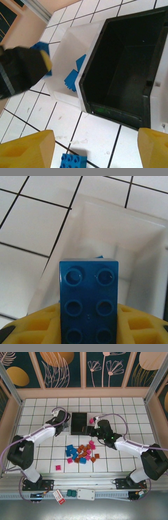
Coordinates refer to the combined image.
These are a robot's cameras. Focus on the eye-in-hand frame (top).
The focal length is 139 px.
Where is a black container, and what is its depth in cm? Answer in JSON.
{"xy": [127, 63], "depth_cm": 28.7}
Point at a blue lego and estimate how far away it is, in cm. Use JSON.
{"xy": [74, 162], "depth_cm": 24.6}
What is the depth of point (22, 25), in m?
0.643
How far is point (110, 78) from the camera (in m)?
0.283
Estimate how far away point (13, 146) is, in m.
0.070
